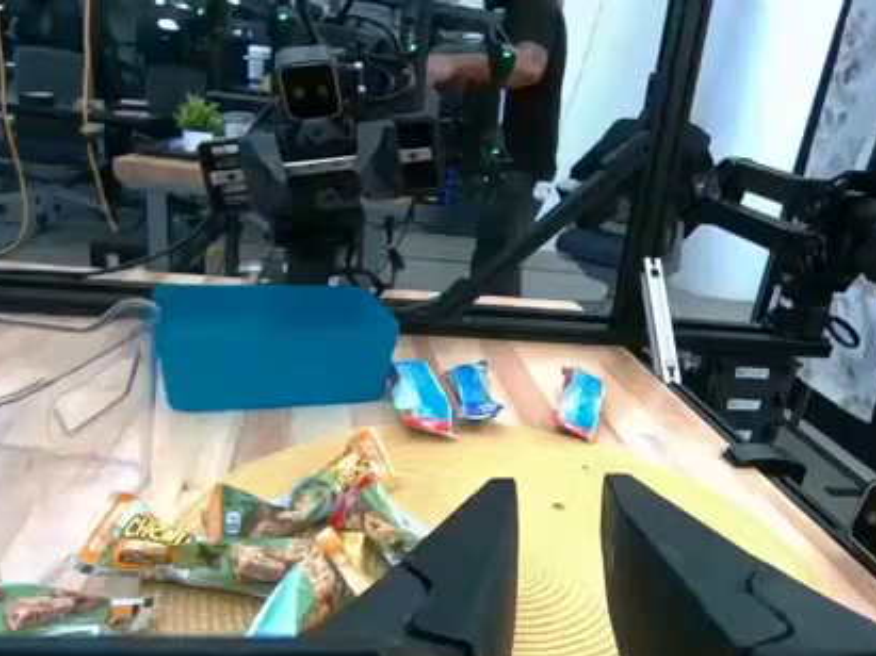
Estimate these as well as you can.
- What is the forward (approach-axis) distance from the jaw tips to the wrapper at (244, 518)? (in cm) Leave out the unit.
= 22.3
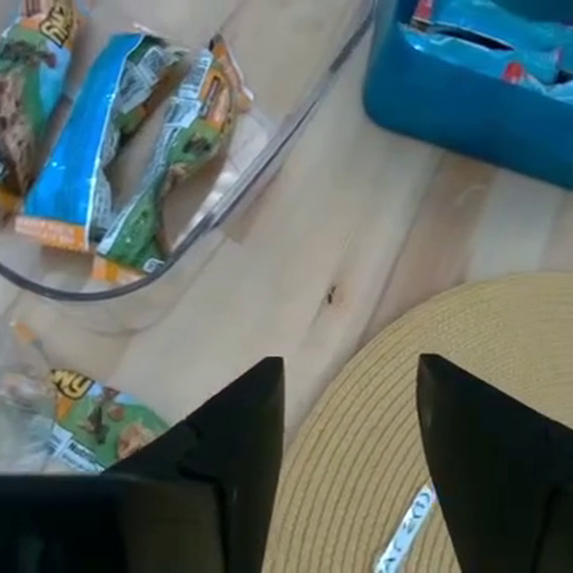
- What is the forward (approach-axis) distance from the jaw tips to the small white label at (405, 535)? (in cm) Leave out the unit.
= 9.0
